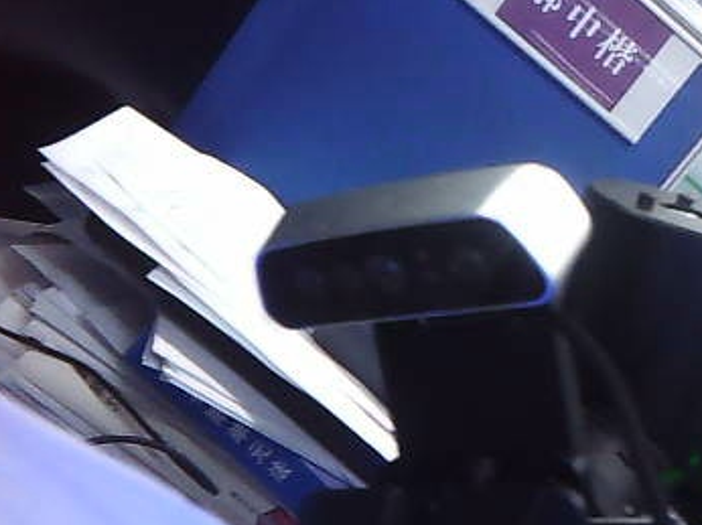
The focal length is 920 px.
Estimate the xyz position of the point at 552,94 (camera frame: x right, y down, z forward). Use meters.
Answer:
(0.158, -0.133, 0.721)

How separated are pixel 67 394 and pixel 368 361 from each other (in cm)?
16.7

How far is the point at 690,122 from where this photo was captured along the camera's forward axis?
2.349 feet

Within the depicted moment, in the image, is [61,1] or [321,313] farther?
[61,1]

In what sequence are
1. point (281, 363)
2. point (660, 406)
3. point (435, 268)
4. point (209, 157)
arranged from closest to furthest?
1. point (435, 268)
2. point (660, 406)
3. point (281, 363)
4. point (209, 157)

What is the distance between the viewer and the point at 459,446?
22.3 cm

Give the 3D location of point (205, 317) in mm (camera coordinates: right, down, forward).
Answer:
(-77, 30, 511)

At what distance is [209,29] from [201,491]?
1.127 ft

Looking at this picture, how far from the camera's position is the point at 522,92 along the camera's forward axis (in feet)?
2.374

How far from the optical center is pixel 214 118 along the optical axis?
752 mm

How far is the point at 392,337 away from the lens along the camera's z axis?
22.6 centimetres

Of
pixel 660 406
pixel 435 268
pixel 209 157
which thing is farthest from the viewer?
pixel 209 157

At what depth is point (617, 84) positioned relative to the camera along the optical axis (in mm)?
716

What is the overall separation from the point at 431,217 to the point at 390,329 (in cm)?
4.8

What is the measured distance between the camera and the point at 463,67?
2.384ft

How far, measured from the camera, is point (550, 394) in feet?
0.685

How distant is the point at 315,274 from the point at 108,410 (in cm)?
36.8

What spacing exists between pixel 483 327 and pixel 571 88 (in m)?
0.547

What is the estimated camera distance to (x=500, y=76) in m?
0.724

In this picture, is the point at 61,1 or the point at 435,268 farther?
the point at 61,1

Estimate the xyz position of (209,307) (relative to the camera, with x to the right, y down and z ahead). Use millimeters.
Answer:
(-76, 25, 514)

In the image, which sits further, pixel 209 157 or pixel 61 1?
pixel 209 157

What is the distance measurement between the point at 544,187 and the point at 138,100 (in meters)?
0.554
